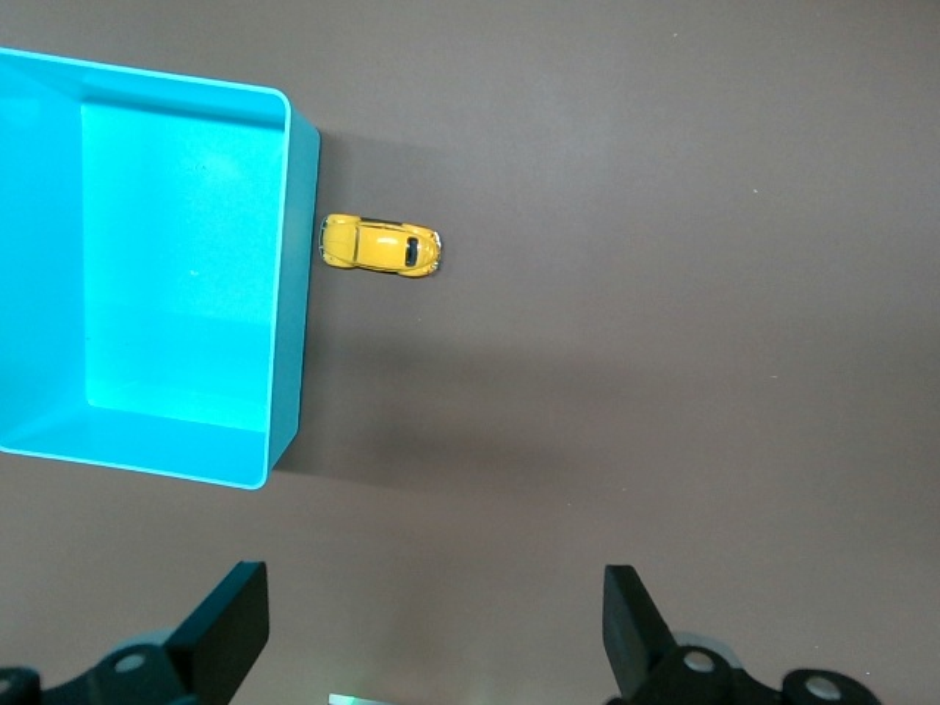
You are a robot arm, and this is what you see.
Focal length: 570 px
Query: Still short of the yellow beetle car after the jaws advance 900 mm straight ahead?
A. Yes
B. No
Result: B. No
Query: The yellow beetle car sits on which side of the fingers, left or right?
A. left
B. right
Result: A. left
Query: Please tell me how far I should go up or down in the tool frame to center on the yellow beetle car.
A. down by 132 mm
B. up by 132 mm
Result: B. up by 132 mm
